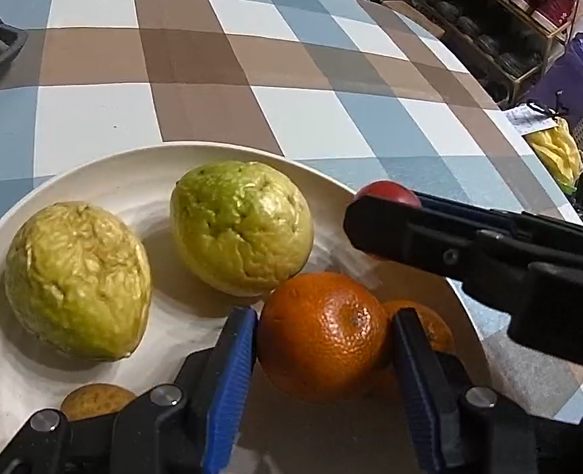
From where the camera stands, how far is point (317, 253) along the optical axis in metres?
0.183

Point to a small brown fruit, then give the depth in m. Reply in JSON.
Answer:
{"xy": [96, 401], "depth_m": 0.099}

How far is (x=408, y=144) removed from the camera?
0.280m

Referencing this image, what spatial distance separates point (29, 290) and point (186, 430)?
0.057m

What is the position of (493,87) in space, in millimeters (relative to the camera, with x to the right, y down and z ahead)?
(753, -555, 1356)

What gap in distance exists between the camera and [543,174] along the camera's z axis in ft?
1.169

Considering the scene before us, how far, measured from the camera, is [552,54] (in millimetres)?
1204

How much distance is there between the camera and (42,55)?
0.644 feet

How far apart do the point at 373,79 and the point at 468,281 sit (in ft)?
0.821

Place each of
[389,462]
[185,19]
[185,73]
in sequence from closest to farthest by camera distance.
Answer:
[389,462] < [185,73] < [185,19]

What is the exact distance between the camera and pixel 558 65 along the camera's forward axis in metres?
1.084

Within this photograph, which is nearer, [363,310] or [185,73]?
[363,310]

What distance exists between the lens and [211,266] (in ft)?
0.436

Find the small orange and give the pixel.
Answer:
(426,327)

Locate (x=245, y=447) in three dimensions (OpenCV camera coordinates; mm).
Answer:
(-17, 72, 129)

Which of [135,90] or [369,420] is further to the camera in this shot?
[135,90]

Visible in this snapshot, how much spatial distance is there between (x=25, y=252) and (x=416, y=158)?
244 mm

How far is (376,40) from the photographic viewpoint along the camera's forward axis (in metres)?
0.373

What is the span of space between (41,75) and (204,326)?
0.166 metres
